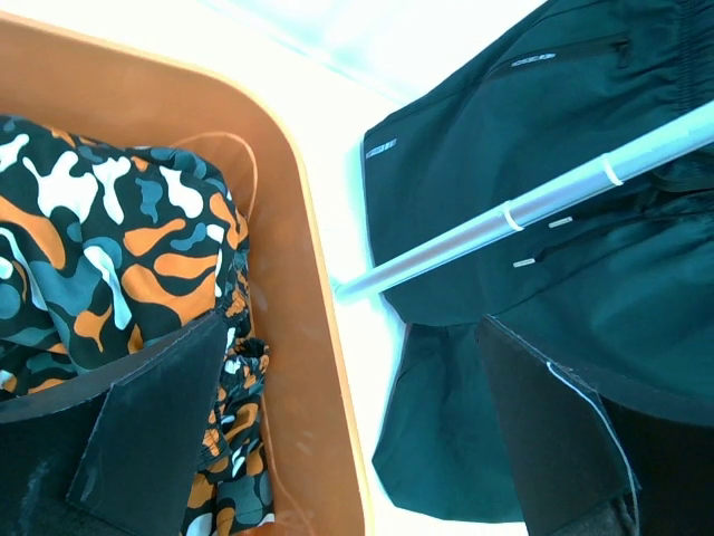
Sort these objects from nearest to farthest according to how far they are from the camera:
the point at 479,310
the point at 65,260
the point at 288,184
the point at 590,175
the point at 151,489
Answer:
the point at 151,489
the point at 65,260
the point at 590,175
the point at 288,184
the point at 479,310

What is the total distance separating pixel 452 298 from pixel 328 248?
6.42 inches

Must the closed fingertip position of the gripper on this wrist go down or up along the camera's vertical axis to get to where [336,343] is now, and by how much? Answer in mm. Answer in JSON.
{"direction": "down", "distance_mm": 29}

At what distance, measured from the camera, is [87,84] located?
28.4 centimetres

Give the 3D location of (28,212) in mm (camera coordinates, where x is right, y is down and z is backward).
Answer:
(-173, -31, -226)

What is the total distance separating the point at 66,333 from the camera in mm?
229

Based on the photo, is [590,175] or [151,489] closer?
[151,489]

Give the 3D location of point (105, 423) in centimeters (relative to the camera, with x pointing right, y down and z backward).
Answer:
(-4.6, 2.8, -7.9)

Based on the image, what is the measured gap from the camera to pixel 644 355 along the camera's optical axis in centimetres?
31.2

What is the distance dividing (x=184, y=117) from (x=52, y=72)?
8.7 centimetres

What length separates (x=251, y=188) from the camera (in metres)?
0.369

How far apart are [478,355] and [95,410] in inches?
16.12

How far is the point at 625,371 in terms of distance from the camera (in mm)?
323

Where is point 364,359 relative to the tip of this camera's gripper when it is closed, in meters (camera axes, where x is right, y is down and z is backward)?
(0.008, 0.082, -0.358)

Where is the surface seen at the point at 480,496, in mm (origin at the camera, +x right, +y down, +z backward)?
(129, 238, -458)

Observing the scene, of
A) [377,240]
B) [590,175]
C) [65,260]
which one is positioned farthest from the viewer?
[377,240]

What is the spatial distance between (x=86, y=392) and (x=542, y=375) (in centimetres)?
9.7

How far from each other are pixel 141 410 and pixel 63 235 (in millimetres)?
192

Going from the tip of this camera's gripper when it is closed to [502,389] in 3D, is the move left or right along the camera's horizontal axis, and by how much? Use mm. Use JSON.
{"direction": "right", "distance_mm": 45}

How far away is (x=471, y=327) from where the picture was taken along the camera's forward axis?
0.446 metres

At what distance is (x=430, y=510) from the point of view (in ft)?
1.563

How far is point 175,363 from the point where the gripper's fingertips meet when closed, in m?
0.060

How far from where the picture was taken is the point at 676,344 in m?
0.299

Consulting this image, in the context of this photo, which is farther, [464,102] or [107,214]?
[464,102]

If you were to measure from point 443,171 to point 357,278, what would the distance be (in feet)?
0.473

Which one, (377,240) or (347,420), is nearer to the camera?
(347,420)

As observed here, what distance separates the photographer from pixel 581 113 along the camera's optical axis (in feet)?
1.157
